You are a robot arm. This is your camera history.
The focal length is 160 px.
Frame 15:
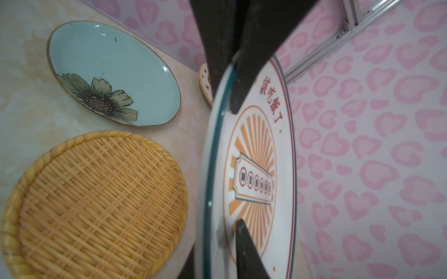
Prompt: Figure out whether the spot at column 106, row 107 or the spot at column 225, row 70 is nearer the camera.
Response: the spot at column 225, row 70

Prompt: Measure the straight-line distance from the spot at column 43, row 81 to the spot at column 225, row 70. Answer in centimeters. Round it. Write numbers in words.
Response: twenty-eight centimetres

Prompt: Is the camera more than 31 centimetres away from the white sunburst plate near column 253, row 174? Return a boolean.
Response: false

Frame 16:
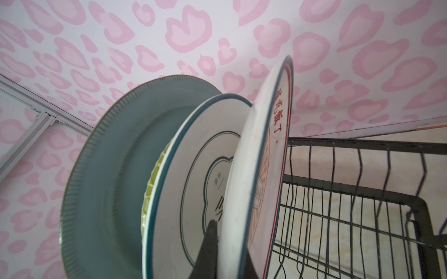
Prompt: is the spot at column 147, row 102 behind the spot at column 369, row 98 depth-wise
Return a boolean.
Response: false

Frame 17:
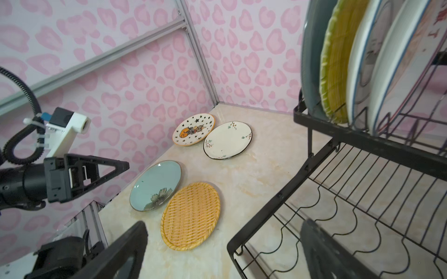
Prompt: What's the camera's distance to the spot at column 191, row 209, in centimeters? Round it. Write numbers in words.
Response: forty-six centimetres

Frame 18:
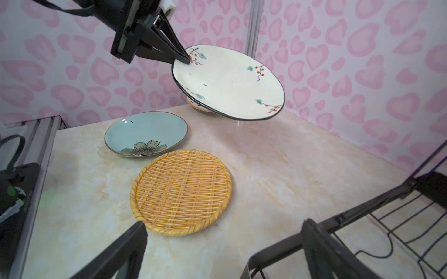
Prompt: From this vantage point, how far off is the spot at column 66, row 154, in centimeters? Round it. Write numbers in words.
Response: thirty-six centimetres

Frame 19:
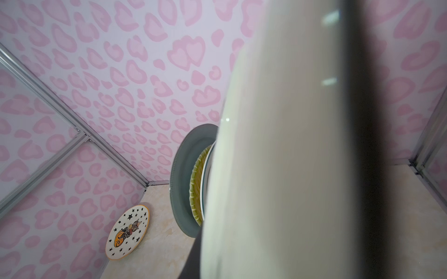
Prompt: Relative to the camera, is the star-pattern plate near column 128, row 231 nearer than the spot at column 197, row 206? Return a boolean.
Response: false

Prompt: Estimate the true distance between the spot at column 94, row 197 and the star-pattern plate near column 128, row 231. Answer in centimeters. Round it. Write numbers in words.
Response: twenty-two centimetres

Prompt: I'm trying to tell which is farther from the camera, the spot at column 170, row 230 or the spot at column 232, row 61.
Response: the spot at column 170, row 230

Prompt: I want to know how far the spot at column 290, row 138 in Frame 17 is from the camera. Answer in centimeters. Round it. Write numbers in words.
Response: fifty-four centimetres

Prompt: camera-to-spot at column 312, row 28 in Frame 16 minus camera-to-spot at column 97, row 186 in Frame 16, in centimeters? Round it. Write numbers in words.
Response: sixteen centimetres

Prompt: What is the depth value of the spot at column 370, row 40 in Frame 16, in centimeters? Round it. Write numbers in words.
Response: twenty-six centimetres

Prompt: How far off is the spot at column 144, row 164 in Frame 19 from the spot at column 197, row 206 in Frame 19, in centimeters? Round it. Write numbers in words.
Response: sixty-seven centimetres

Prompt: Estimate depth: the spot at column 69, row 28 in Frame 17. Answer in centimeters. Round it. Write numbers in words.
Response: forty-nine centimetres

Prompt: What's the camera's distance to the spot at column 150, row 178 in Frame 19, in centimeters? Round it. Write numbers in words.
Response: ninety-three centimetres

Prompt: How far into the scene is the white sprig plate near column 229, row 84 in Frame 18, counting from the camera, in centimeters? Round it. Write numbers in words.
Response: twenty-eight centimetres

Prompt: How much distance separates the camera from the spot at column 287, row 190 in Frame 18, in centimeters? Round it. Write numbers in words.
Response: thirty-two centimetres

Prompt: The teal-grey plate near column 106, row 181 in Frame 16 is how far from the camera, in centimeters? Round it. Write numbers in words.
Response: eleven centimetres

